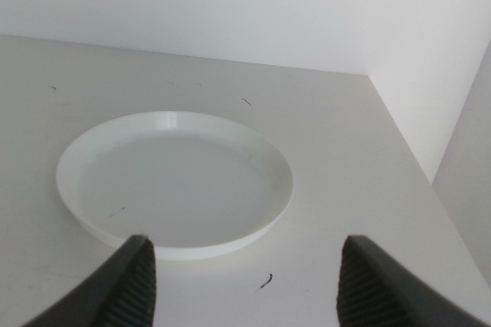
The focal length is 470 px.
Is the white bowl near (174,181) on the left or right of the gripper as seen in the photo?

Left.

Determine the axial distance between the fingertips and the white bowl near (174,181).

0.254 m.

